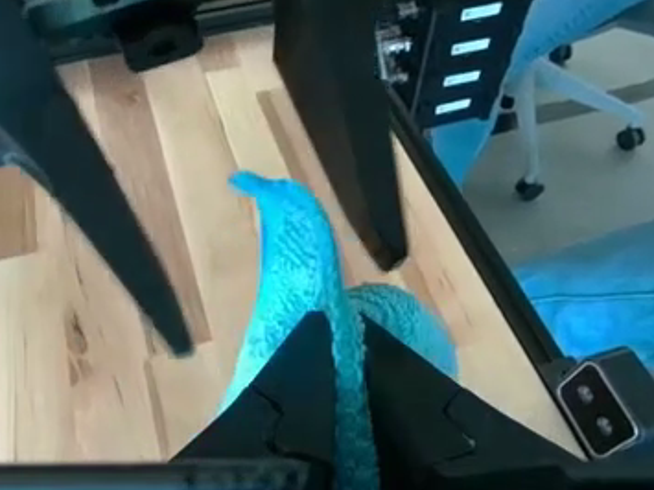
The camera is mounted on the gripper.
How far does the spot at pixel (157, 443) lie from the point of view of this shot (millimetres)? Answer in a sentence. From the viewpoint of this photo, the spot at pixel (157, 443) is 331 millimeters away.
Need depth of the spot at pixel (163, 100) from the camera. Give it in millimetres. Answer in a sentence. The spot at pixel (163, 100) appears at a camera distance of 502 millimeters.
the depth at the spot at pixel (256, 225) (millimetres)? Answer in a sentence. Relative to the camera, the spot at pixel (256, 225) sits at a depth of 427 millimeters.
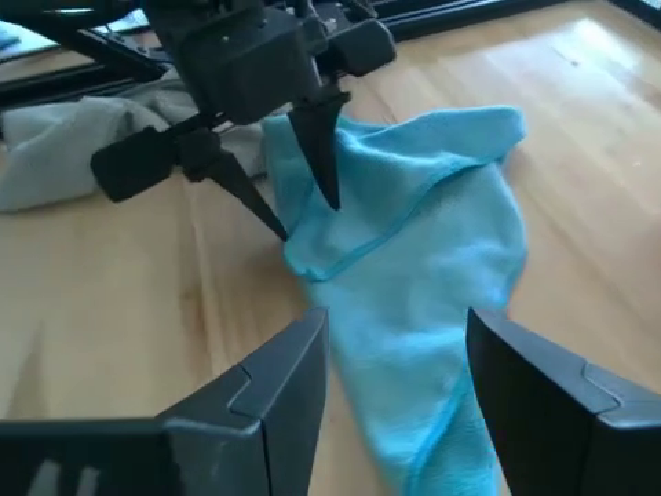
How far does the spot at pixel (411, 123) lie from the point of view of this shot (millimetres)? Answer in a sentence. From the viewpoint of this photo, the spot at pixel (411, 123) is 349 millimeters away.
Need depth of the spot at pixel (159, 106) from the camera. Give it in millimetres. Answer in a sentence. The spot at pixel (159, 106) appears at a camera distance of 380 millimeters.
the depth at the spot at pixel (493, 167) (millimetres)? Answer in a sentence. Relative to the camera, the spot at pixel (493, 167) sits at a depth of 329 millimeters.
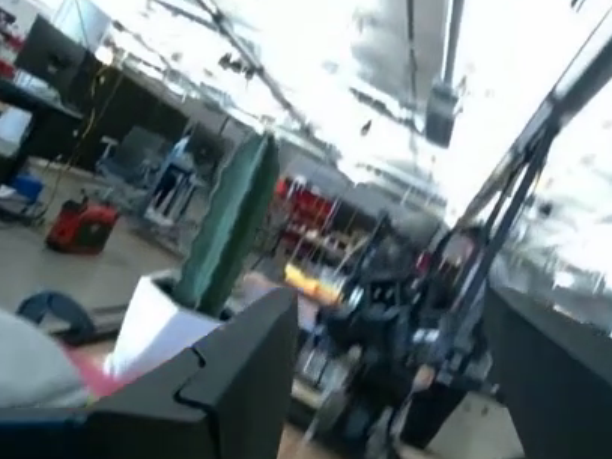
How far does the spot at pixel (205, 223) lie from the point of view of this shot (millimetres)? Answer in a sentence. From the viewpoint of this photo, the spot at pixel (205, 223) is 590 millimeters away.
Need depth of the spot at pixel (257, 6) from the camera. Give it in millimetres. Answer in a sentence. The spot at pixel (257, 6) appears at a camera distance of 4941 millimeters.
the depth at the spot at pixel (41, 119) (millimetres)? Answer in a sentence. Relative to the camera, the spot at pixel (41, 119) sits at a depth of 4480 millimeters.
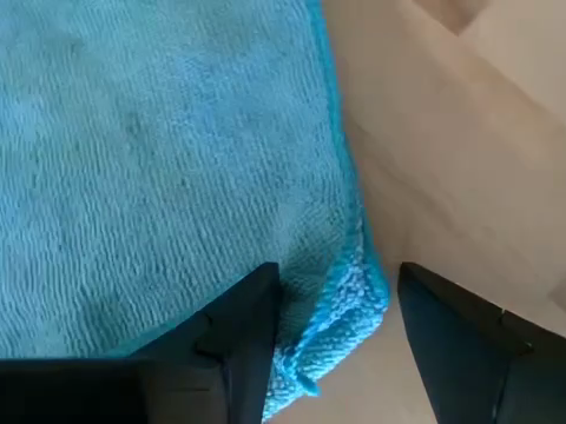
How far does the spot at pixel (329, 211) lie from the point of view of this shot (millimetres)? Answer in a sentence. From the viewpoint of this photo, the spot at pixel (329, 211) is 109 millimeters away.
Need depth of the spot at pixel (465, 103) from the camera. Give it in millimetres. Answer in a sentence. The spot at pixel (465, 103) appears at a camera distance of 109 millimeters.
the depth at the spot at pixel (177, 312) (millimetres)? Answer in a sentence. Relative to the camera, the spot at pixel (177, 312) sits at a depth of 114 millimeters.
